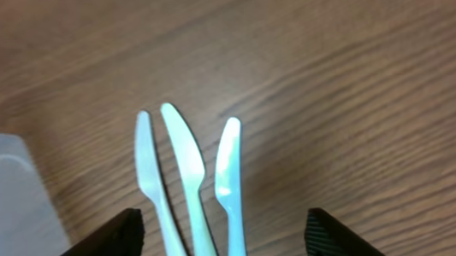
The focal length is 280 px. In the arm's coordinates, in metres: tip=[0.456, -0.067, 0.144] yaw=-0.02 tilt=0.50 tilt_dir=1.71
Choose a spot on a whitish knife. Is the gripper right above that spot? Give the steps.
Whitish knife: at (227, 165)
Spot straight below the gripper: (234, 170)
Offset right in the image ≈ -0.007 m
Offset up in the image ≈ 0.004 m
Image right, in the arm's axes = (cos(yaw), sin(yaw)) = (cos(-0.02), sin(-0.02)) = (1.000, -0.020)
Image up, in the arm's axes = (-sin(yaw), cos(yaw)) = (0.020, 1.000)
Move = offset right × image right + offset up × image up = -0.007 × (1.000, -0.020) + 0.004 × (0.020, 1.000) = (-0.007, 0.004) m
New position = tip + move = (0.456, -0.067) + (-0.007, 0.004) = (0.449, -0.063) m
Length of the move = √((-0.007)² + 0.004²) = 0.008 m
Lined up (within 0.02 m)? 0.008 < 0.02, so yes
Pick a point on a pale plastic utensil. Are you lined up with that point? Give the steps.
Pale plastic utensil: at (149, 178)
Spot straight below the gripper: (234, 170)
Offset right in the image ≈ -0.077 m
Offset up in the image ≈ -0.010 m
Image right, in the arm's axes = (cos(yaw), sin(yaw)) = (cos(-0.02), sin(-0.02)) = (1.000, -0.020)
Image up, in the arm's axes = (-sin(yaw), cos(yaw)) = (0.020, 1.000)
Move = offset right × image right + offset up × image up = -0.077 × (1.000, -0.020) + (-0.010) × (0.020, 1.000) = (-0.077, -0.008) m
New position = tip + move = (0.456, -0.067) + (-0.077, -0.008) = (0.379, -0.075) m
Length of the move = √((-0.077)² + (-0.008)²) = 0.077 m
Lined up (within 0.02 m)? 0.077 ≥ 0.02, so no
